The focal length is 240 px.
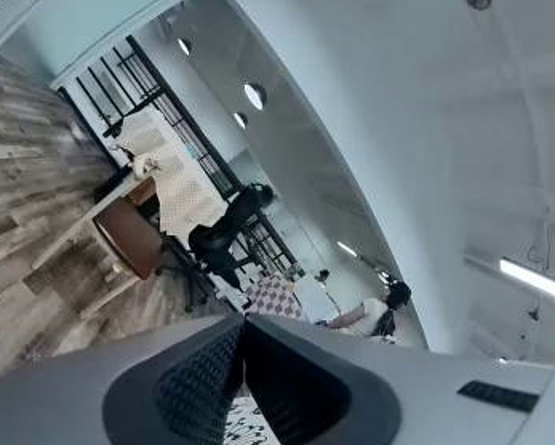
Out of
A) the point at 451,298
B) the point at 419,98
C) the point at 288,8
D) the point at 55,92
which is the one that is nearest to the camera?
the point at 55,92

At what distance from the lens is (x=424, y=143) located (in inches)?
119.08

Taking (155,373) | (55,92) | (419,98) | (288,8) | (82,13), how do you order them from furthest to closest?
(419,98) > (288,8) > (55,92) > (82,13) > (155,373)

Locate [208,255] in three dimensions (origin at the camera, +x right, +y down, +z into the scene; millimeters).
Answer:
(-525, 261, 1822)

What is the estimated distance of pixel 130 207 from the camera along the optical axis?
108.0 cm

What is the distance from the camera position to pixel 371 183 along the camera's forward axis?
9.839 ft

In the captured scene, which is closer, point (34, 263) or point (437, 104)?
point (34, 263)

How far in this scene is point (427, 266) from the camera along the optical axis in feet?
11.997

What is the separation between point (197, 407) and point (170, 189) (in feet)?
4.598

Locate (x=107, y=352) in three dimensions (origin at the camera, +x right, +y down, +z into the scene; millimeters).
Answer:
(-56, 47, 66)

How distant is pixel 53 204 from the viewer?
3.414 feet

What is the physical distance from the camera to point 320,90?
8.302ft

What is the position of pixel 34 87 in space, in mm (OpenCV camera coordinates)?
(-2071, -1141, 1266)

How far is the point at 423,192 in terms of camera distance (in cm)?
326.4

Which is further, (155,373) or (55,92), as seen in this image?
(55,92)

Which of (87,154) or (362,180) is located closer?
(87,154)

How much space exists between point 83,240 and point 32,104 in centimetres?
126.6

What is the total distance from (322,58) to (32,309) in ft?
10.649

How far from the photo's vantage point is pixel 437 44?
2.254m

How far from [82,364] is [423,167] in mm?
3809

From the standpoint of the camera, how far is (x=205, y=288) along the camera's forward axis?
2248 millimetres

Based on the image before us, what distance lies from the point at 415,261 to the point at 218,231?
3.102 metres

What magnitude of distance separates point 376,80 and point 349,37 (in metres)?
0.623
